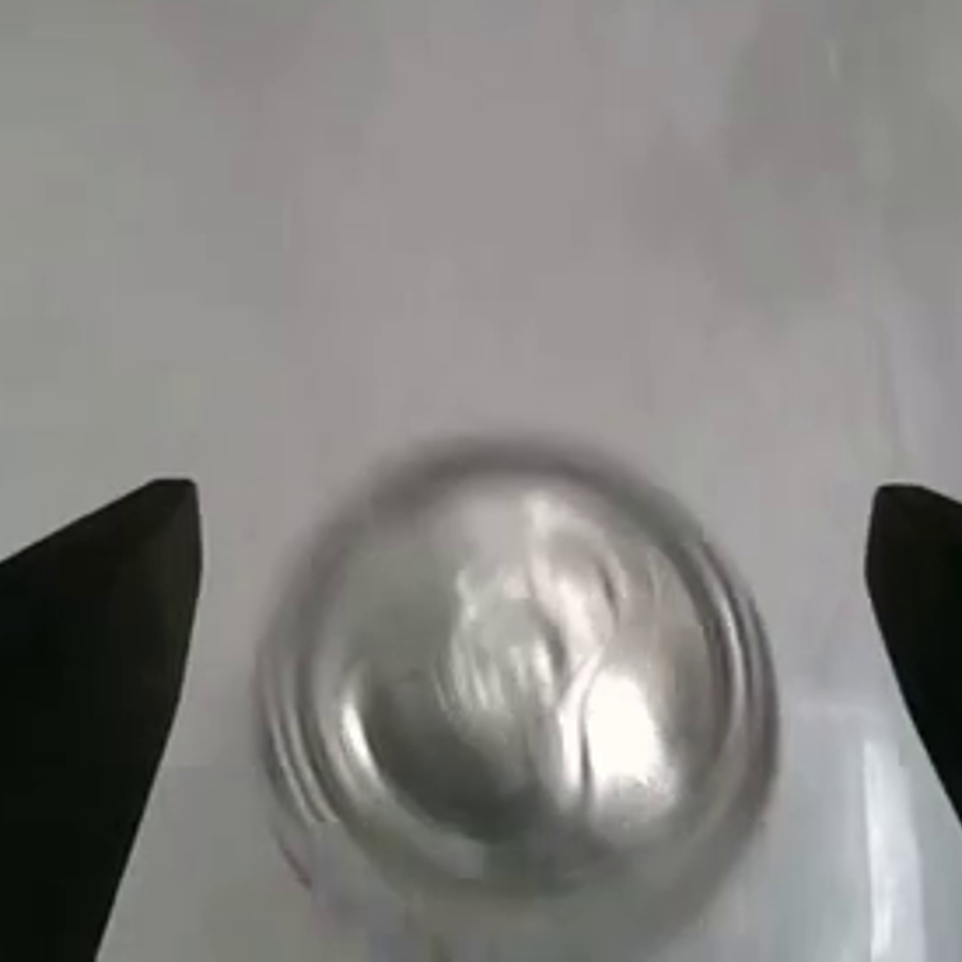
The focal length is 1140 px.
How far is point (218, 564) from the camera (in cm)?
26.6
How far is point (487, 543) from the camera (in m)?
0.26
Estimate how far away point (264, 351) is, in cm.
29.1
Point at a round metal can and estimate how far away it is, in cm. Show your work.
Position in the image: (519, 718)
Edge pixels: (257, 699), (774, 699)
Span in pixels = 774 - 257 = 517 px
Actual span ≈ 11.2 cm
Depth = focal length × actual span / span in pixels = 1140 × 11.2 / 517 = 24.7 cm
